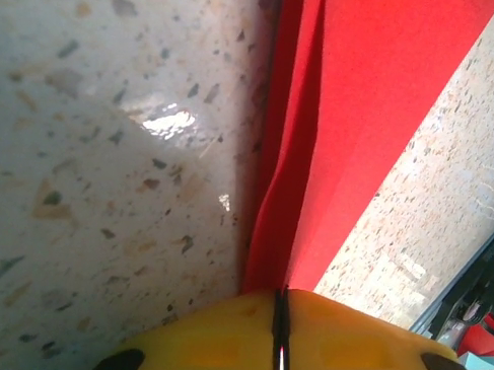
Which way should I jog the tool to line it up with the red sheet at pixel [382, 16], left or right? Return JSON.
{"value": "right"}
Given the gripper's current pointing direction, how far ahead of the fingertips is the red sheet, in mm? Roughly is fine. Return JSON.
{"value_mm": 14}
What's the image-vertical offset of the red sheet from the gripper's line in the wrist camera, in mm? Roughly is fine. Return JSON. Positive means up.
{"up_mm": 64}
